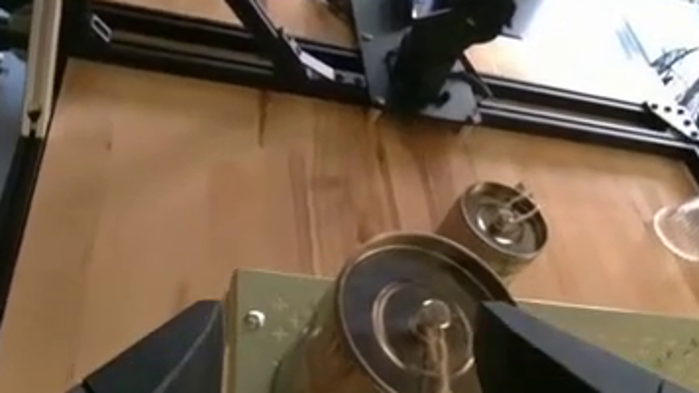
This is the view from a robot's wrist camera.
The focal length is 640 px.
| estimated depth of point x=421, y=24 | 0.634 m |
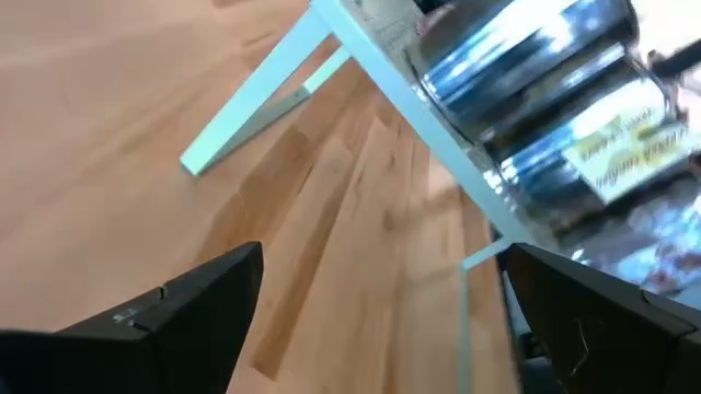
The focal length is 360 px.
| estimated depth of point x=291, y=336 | 0.231 m |
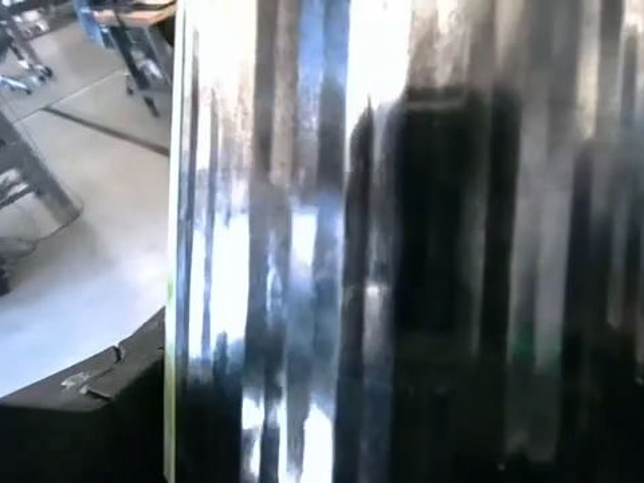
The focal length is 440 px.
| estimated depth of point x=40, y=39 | 3.120 m |
